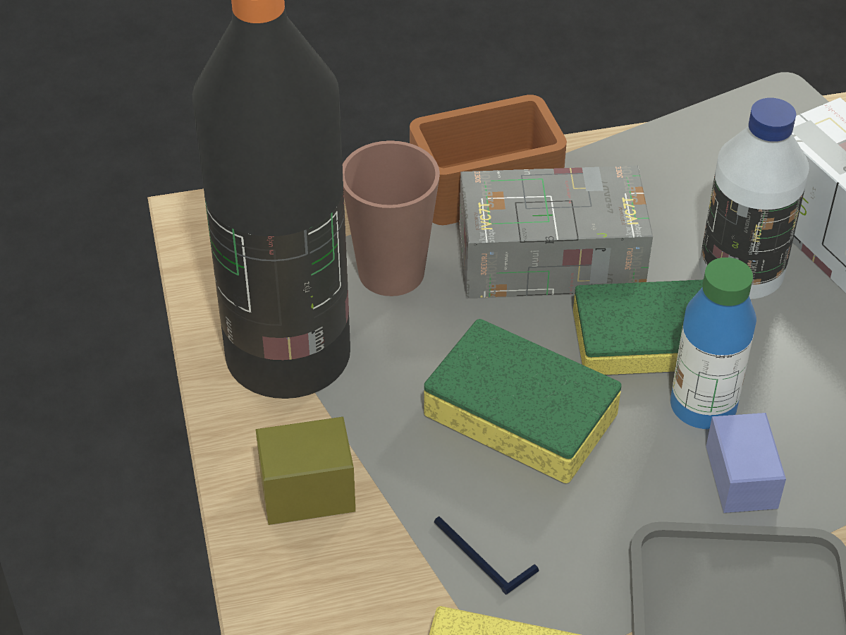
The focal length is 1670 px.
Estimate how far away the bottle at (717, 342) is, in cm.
105.0
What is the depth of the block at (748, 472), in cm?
108.5
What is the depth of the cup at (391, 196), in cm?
121.5
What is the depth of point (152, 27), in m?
2.730
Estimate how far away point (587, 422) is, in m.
1.086
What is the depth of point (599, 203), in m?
1.192
